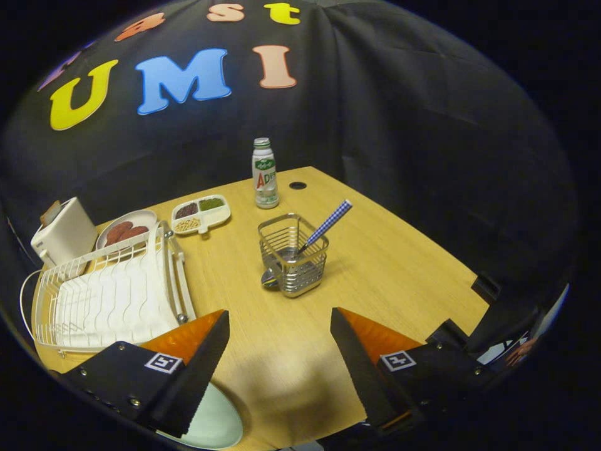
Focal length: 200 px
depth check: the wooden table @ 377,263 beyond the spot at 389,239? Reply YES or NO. NO
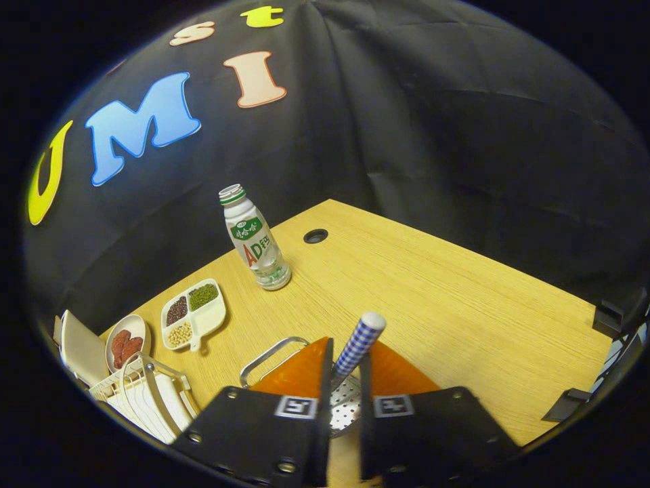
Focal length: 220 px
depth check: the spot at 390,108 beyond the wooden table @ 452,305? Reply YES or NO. YES
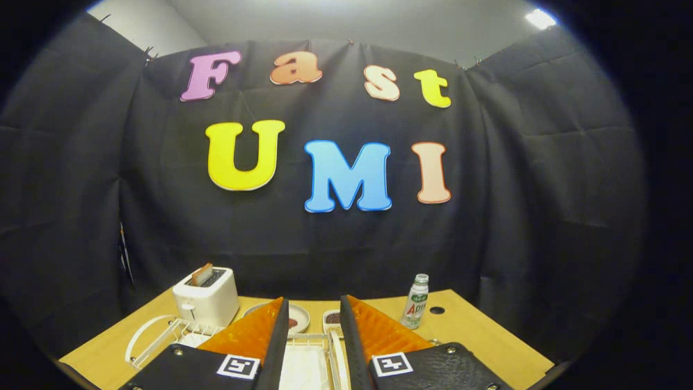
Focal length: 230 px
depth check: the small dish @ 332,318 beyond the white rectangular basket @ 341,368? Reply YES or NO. YES
